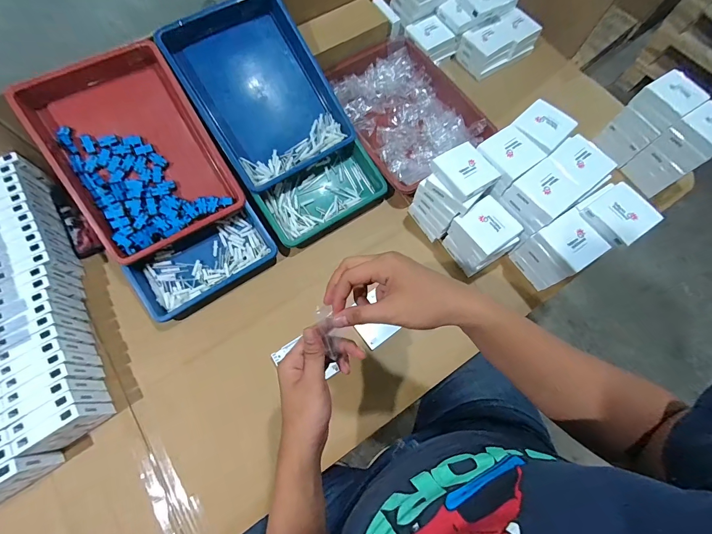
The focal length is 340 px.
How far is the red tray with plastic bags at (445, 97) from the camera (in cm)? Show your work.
Opposite edges: (329, 68), (416, 189)
True size: about 32.6 cm
Size in the image = sqrt((416 - 329)^2 + (189 - 68)^2) = 149 px
Distance = focal length * true size / size in the image = 340 * 32.6 / 149 = 74.4 cm
